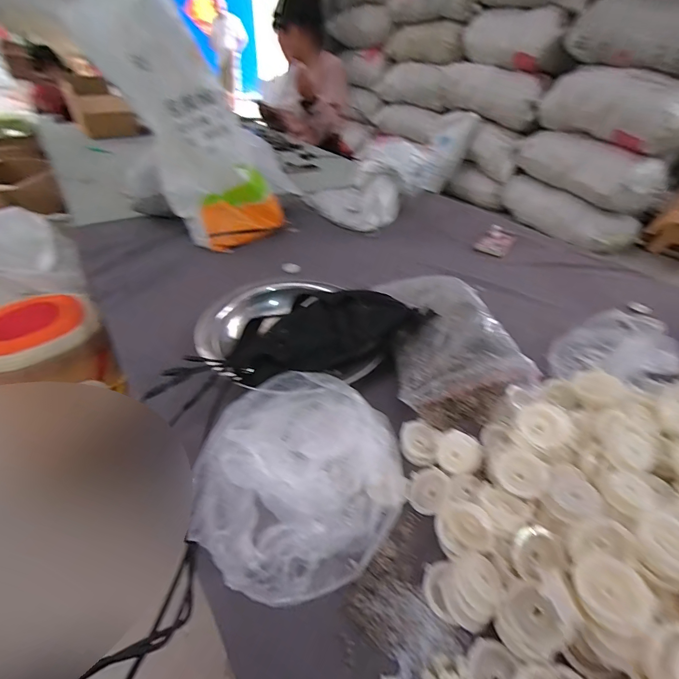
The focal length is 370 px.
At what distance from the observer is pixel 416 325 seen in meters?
0.58

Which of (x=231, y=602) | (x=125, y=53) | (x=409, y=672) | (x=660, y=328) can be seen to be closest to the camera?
(x=409, y=672)

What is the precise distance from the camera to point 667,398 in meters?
0.53

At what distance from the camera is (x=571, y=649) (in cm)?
35.0

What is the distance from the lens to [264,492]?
0.40 metres

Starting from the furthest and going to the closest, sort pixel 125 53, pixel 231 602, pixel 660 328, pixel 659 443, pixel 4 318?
pixel 4 318 → pixel 125 53 → pixel 660 328 → pixel 659 443 → pixel 231 602

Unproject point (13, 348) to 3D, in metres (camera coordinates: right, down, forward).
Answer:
(-0.844, 0.023, 0.963)

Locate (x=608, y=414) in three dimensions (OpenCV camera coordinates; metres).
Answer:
(0.350, 0.097, 0.482)

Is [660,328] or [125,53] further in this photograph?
[125,53]

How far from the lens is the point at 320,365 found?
0.55 metres

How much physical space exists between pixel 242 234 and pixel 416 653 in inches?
37.28

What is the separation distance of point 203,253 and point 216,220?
0.09 m

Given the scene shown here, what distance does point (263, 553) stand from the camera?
0.36 metres

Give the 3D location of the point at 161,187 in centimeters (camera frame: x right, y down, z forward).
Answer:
(-44.7, -38.4, 94.5)

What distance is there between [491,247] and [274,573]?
98.6cm

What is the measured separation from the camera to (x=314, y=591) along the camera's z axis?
36.3 cm

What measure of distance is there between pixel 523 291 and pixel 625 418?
0.50 m

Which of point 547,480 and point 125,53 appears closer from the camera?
point 547,480

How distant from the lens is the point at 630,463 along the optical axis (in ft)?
1.45

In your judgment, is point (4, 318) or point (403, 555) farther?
point (4, 318)

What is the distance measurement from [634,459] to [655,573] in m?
0.15

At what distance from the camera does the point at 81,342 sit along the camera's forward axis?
1.02 meters

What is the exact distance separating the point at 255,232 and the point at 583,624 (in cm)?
99.9
